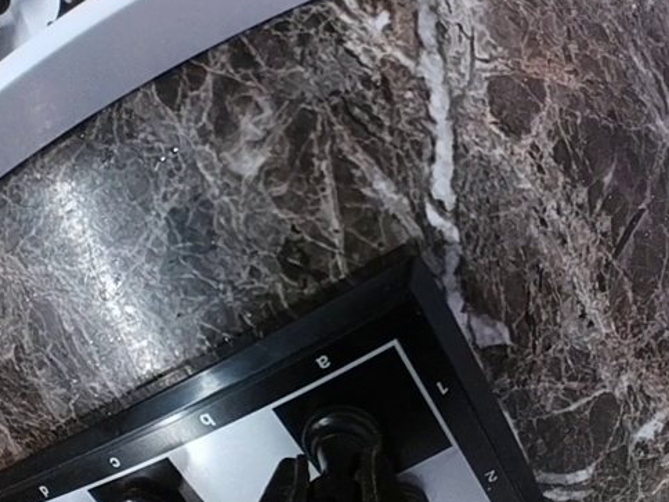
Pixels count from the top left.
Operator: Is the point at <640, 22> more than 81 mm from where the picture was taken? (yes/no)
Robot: yes
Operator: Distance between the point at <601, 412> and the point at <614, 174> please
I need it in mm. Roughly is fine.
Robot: about 72 mm
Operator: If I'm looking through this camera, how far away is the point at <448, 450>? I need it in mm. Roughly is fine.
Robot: about 107 mm
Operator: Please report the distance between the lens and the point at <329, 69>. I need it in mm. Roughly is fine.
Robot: about 108 mm
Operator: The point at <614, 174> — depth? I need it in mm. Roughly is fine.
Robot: about 112 mm
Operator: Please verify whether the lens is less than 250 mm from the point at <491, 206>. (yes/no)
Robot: yes
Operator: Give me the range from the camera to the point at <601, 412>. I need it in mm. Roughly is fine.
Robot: about 124 mm
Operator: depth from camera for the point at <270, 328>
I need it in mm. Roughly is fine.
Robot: about 108 mm
